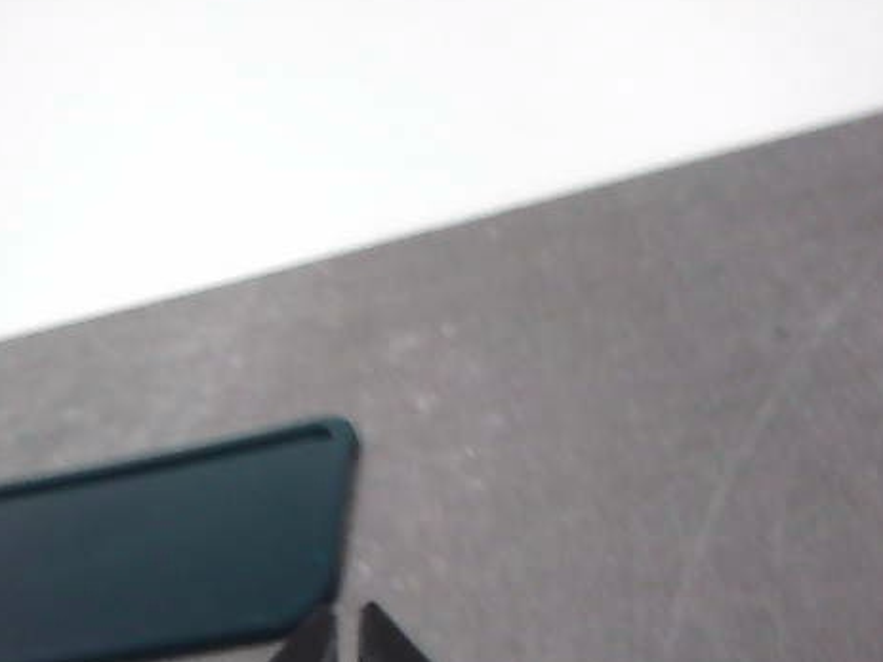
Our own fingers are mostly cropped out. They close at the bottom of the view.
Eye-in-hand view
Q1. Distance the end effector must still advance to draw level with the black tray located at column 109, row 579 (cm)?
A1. 26.9

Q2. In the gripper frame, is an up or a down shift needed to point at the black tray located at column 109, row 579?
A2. down

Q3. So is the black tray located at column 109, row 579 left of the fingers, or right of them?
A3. left

